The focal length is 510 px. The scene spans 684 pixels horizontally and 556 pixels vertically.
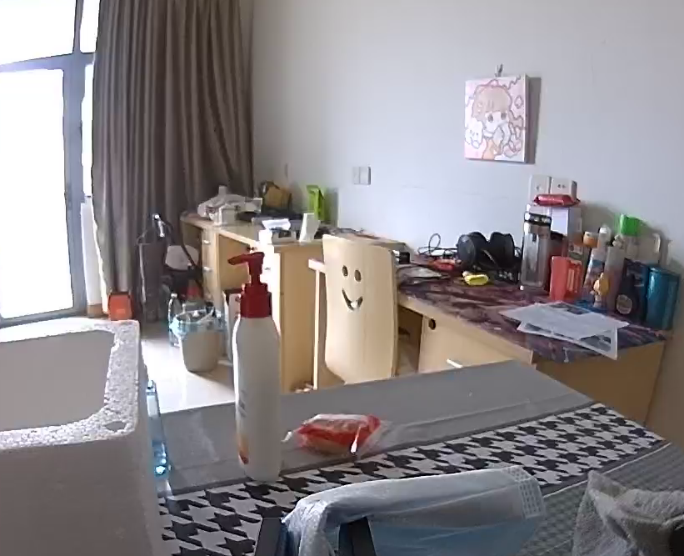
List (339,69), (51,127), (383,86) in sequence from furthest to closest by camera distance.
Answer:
1. (51,127)
2. (339,69)
3. (383,86)

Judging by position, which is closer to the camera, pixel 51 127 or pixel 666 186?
pixel 666 186

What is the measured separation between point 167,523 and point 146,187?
3.508m

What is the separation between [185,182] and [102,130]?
742mm

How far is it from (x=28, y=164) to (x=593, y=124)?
3.531 metres

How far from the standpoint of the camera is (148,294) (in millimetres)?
3232

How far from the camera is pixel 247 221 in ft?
9.339

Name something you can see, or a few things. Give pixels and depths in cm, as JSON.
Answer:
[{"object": "blue face mask", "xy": [416, 529], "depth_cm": 11.6}, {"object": "white foam box", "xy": [0, 471], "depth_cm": 16.8}, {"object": "pump bottle", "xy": [256, 388], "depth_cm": 40.9}]

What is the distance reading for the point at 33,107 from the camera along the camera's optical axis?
3.161 m

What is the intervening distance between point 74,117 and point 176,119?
2.521ft

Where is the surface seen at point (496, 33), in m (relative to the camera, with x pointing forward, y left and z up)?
(1.596, -0.532, 0.875)

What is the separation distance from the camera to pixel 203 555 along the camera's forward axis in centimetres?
32.1

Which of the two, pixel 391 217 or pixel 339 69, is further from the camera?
pixel 339 69

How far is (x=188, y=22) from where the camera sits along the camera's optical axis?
3458mm

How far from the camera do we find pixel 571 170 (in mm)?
1398

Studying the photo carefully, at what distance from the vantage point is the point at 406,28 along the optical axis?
2038mm

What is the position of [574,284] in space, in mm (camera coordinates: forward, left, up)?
(1268, -612, 8)

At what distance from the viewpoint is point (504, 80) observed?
157.5 centimetres
